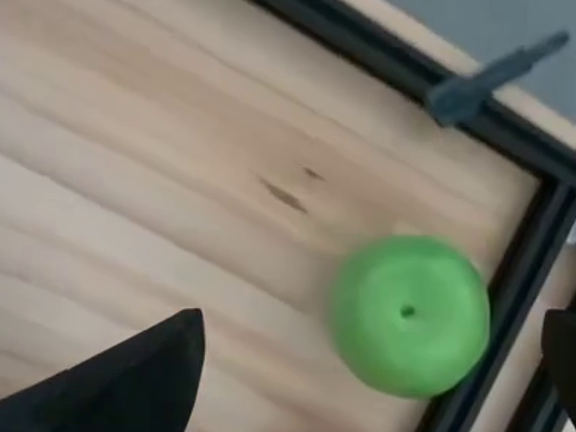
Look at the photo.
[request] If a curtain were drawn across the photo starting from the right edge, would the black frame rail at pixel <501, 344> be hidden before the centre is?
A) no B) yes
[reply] B
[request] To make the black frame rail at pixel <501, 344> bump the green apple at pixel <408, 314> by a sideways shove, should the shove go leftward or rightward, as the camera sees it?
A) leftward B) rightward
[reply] A
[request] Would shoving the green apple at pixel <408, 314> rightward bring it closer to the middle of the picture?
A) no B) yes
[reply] A
